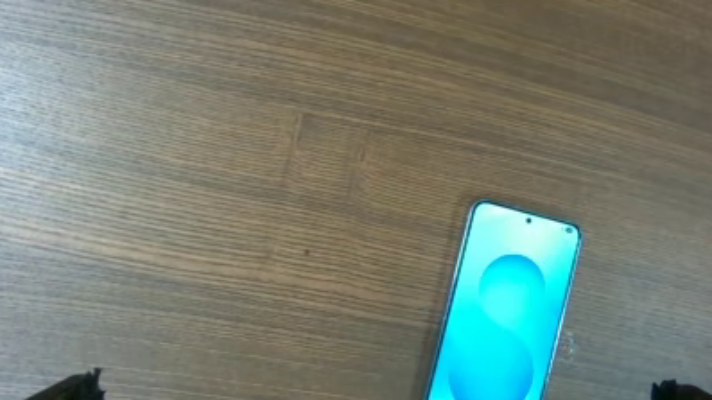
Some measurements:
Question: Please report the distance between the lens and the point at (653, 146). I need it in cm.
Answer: 35.3 cm or so.

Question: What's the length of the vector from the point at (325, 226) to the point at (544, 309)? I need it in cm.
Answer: 13.6 cm or so.

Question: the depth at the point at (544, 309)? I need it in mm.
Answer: The camera is 332 mm from the point at (544, 309).

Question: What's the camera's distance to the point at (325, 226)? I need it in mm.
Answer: The point at (325, 226) sits about 323 mm away.

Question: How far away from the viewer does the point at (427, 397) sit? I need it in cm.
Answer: Roughly 32.4 cm.

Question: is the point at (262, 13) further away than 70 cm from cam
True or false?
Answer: false

